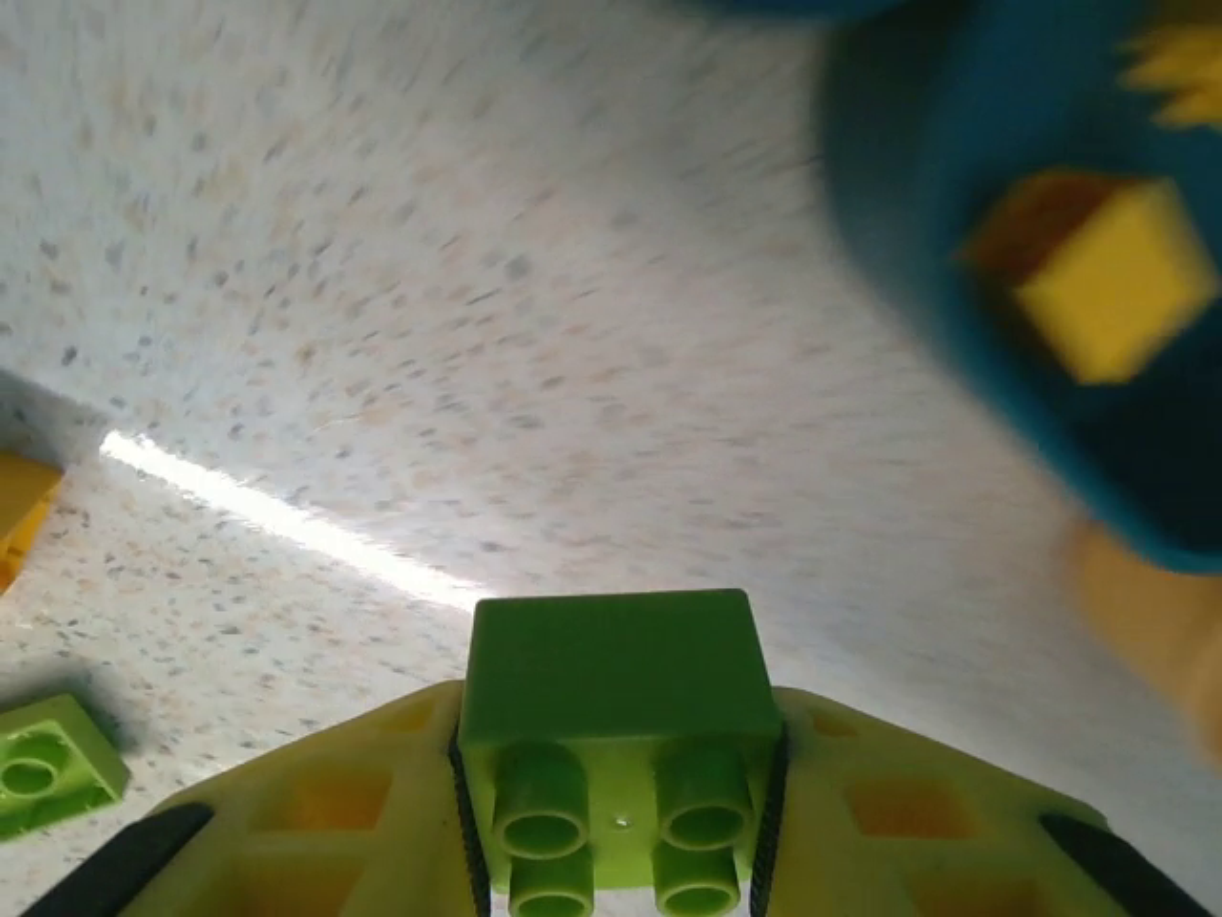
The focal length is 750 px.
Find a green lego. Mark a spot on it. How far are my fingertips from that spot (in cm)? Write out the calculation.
Where the fingertips would meet: at (621, 730), depth: about 9.3 cm
Green lego: at (621, 721), depth: about 7.7 cm
Forward = object depth - fingertip depth = 7.7 - 9.3 = -1.6 cm
Right of the fingertips: about 0.0 cm
Down from the fingertips: about -0.7 cm
Distance = sqrt(forward^2 + right^2 + down^2) = sqrt((-1.6)^2 + 0.0^2 + (-0.7)^2) = 1.7 cm
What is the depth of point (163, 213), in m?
0.149
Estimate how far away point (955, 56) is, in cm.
10.8
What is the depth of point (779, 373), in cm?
19.8
